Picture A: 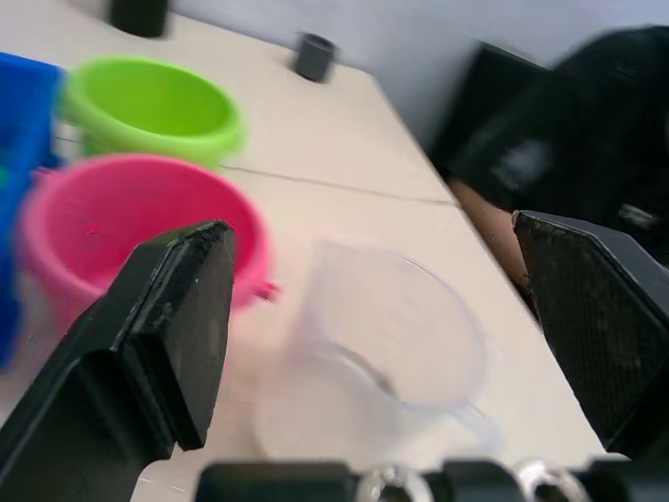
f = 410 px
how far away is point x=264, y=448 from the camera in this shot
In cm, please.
21.7
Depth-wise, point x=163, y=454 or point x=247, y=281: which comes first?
point x=163, y=454
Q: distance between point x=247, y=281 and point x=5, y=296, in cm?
9.9
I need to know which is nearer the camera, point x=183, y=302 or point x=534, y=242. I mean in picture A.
point x=183, y=302
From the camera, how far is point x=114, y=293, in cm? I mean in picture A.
6.1
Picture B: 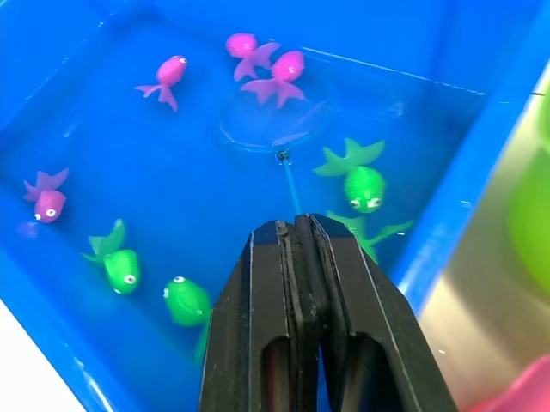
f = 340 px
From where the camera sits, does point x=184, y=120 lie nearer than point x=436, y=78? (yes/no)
no
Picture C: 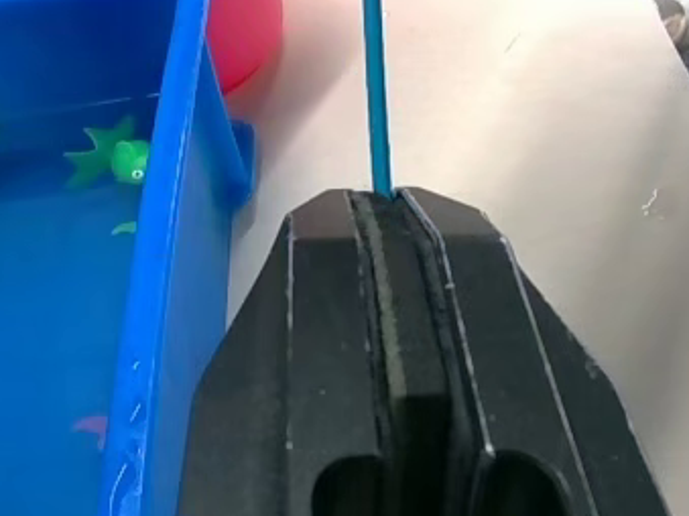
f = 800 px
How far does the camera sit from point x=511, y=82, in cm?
34.8
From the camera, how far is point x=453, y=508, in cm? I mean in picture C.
6.1
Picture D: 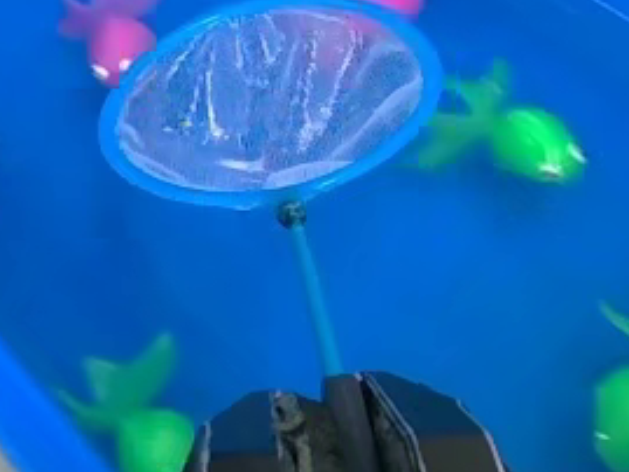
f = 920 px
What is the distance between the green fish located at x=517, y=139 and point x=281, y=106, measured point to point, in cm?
6.0
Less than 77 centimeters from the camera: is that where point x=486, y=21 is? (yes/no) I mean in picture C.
yes
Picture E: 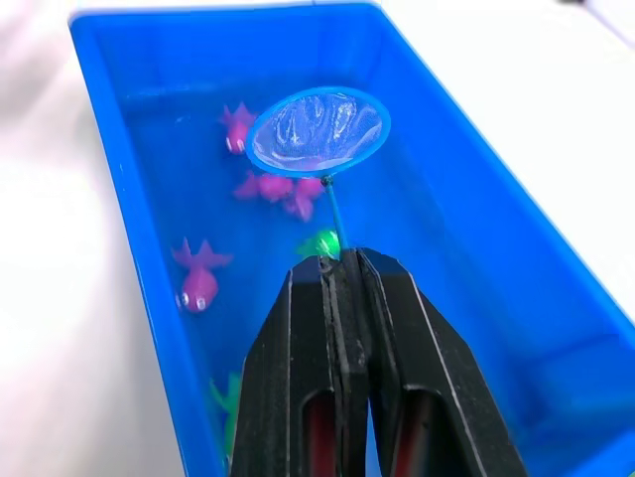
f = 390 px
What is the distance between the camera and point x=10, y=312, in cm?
19.4
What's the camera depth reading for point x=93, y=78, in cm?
18.8
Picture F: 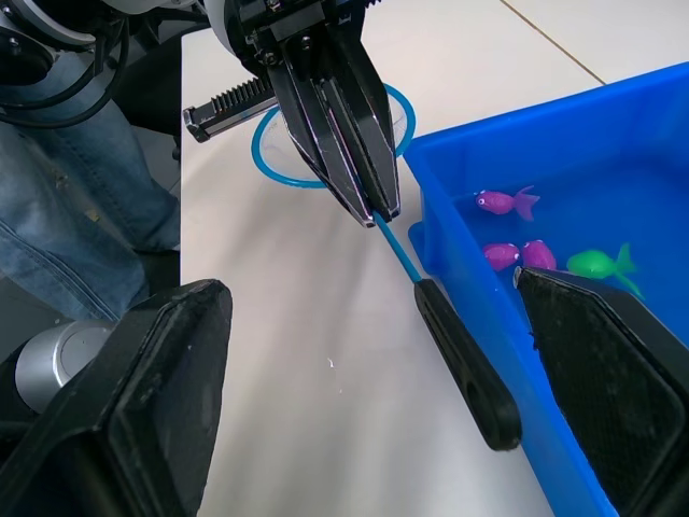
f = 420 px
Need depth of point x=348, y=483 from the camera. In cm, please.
21.5
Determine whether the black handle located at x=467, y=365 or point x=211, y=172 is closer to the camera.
black handle located at x=467, y=365
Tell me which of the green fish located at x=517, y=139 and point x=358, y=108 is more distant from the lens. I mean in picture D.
green fish located at x=517, y=139
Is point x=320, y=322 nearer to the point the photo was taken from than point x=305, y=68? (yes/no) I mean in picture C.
yes
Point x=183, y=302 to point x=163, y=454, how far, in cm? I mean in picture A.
2.6
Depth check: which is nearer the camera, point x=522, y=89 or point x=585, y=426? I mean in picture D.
point x=585, y=426
